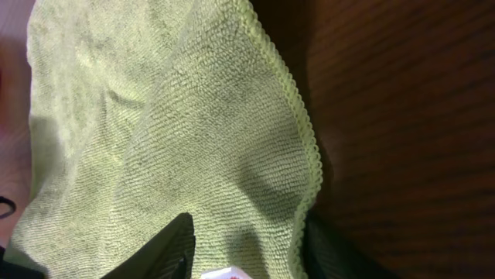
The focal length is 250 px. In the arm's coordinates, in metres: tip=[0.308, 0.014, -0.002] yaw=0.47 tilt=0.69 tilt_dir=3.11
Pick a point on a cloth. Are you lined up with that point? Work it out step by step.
Cloth: at (172, 134)
Going straight down, the gripper lands at: (254, 224)
Gap right in the picture ~ -0.046 m
Gap up in the picture ~ 0.033 m
Picture right, in the arm's axes = (cos(yaw), sin(yaw)) = (cos(0.47), sin(0.47)) = (0.892, 0.453)
Picture up, in the arm's axes = (-sin(yaw), cos(yaw)) = (-0.453, 0.892)
Move = gap right * picture right + gap up * picture up = -0.046 * (0.892, 0.453) + 0.033 * (-0.453, 0.892) = (-0.056, 0.009) m
Target = tip + move = (0.308, 0.014) + (-0.056, 0.009) = (0.252, 0.023) m
Length of the move = sqrt((-0.056)**2 + 0.009**2) = 0.057 m
Lined up (within 0.02 m)? 0.057 >= 0.02, so no
